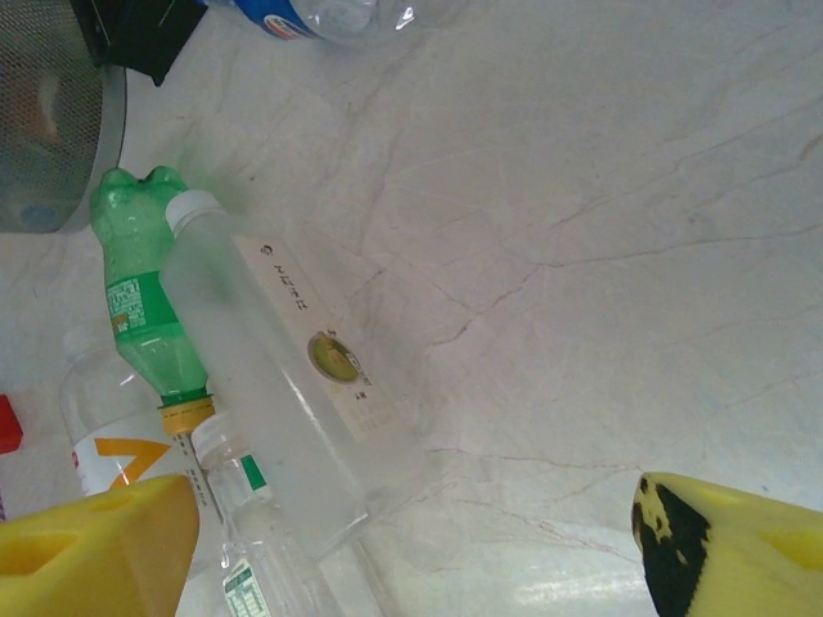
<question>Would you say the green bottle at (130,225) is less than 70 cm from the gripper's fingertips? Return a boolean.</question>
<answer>true</answer>
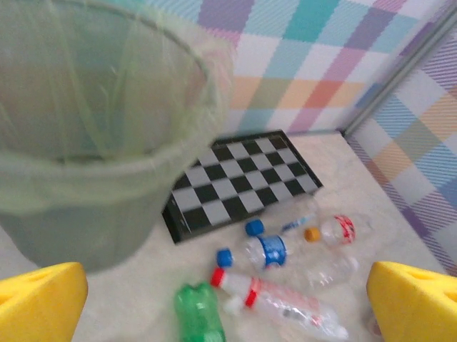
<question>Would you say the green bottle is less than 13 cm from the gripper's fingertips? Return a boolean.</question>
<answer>false</answer>
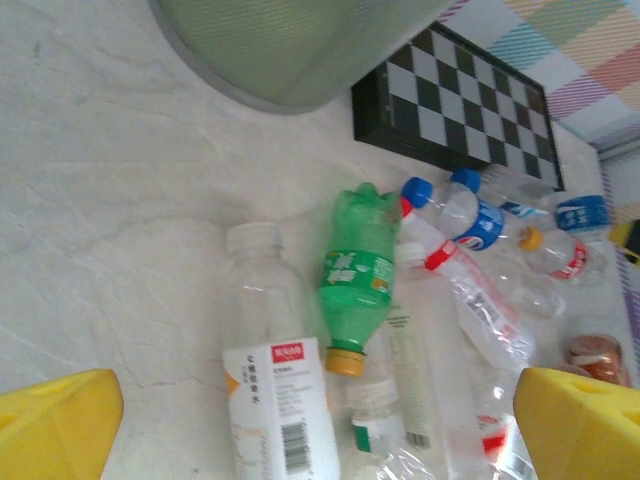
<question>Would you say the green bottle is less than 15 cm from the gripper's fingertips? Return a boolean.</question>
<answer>false</answer>
